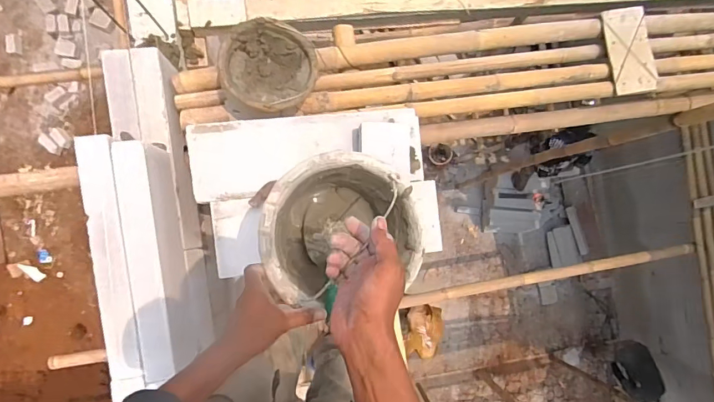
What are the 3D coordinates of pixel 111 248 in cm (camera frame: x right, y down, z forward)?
(-60.0, 11.9, 109.6)

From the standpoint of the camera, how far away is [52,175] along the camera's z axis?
4.721 ft

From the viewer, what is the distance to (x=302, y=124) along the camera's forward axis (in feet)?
3.707

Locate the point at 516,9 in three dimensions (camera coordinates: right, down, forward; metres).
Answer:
(0.617, -0.732, 1.633)

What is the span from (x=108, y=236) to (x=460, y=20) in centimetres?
135.7

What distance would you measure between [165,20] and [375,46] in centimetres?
72.1

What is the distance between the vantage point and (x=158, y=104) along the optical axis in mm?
1314

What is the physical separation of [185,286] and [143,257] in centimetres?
19.4

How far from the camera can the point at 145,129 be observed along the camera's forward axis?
130.7 centimetres

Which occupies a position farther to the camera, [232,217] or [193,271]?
[193,271]

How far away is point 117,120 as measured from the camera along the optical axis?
51.55 inches

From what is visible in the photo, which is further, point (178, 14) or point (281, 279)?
point (178, 14)

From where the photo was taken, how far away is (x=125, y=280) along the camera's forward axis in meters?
1.093

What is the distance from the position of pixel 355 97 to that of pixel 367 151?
377 millimetres

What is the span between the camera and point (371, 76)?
1.416m

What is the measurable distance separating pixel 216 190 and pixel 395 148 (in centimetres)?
47.2

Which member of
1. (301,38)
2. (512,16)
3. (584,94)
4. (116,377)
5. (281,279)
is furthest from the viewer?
(512,16)

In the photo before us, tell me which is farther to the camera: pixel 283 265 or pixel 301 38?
pixel 301 38

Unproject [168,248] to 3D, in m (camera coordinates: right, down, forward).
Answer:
(-0.495, 0.128, 1.166)

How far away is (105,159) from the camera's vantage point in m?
1.099

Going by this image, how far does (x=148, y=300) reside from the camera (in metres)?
1.086

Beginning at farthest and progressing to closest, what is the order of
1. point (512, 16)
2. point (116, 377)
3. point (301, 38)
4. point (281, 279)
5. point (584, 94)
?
point (512, 16), point (584, 94), point (301, 38), point (116, 377), point (281, 279)

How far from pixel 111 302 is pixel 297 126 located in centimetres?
63.0
